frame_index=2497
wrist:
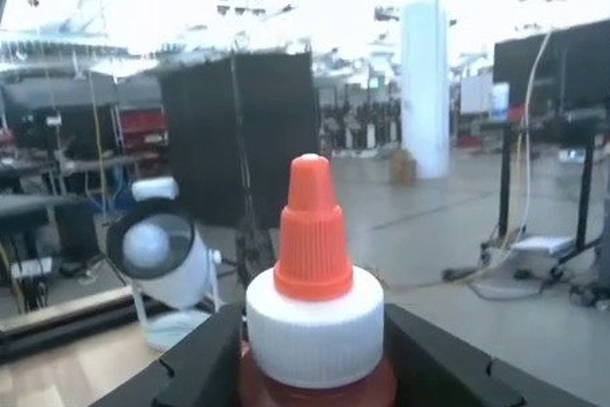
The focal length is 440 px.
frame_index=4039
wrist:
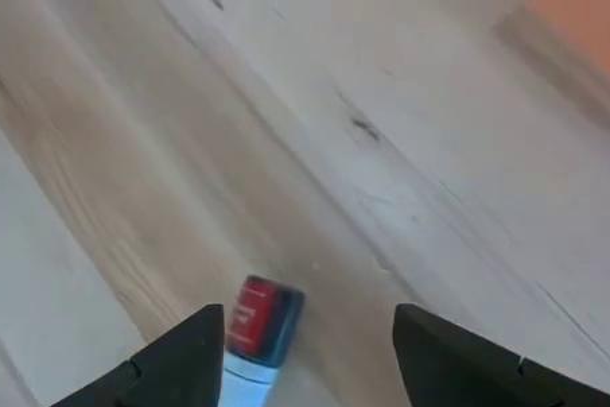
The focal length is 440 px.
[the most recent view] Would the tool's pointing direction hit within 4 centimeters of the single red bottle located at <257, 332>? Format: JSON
{"result": true}
